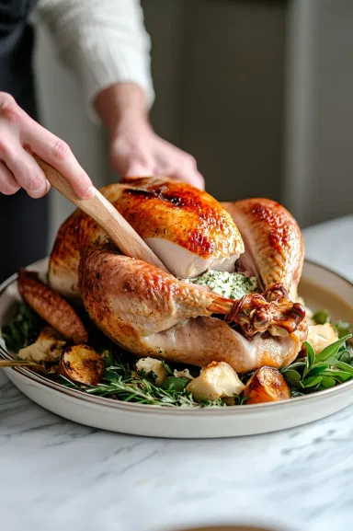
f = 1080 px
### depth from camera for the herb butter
About 1.31 metres from the camera.

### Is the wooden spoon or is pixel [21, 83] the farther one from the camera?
pixel [21, 83]

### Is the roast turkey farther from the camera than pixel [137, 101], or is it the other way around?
It's pixel [137, 101].

